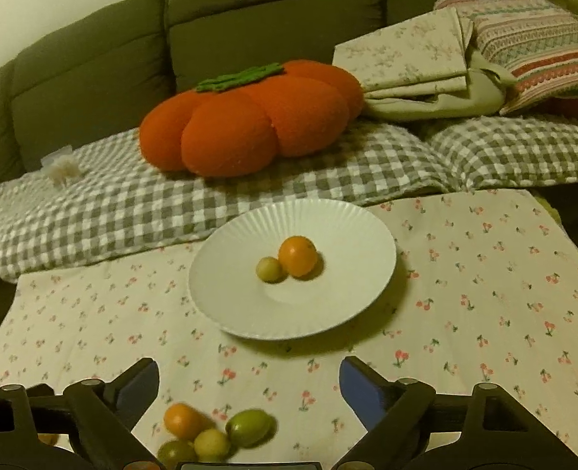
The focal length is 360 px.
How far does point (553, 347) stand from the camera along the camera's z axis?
251mm

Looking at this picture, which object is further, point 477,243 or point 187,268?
point 187,268

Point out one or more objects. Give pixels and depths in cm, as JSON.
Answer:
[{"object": "dark green sofa", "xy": [250, 11], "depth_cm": 82.2}, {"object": "orange pumpkin cushion", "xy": [250, 126], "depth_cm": 44.5}, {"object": "cherry-print cloth", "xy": [494, 280], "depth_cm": 33.1}, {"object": "white ribbed plate", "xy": [348, 241], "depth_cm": 39.3}, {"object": "grey checked blanket", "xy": [103, 211], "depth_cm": 50.1}]

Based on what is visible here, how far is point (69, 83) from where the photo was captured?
34.37 inches

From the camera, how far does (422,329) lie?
0.304 m

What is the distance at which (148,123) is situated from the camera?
0.513m

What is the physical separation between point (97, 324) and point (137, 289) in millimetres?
68

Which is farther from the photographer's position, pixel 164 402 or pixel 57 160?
pixel 57 160

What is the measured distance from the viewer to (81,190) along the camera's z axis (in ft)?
1.869

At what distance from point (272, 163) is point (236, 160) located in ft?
0.235

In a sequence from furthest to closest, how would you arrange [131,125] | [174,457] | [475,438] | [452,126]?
[131,125]
[452,126]
[174,457]
[475,438]

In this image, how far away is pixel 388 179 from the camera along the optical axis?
18.32 inches

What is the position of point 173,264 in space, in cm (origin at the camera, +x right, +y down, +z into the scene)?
(-14.7, 3.7, 44.9)

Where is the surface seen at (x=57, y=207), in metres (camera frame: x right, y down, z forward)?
(-0.394, -0.058, 0.538)

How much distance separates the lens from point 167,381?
0.302 m

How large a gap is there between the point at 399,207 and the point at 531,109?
384 millimetres

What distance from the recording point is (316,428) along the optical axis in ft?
0.808

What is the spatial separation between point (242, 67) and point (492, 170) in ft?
2.171
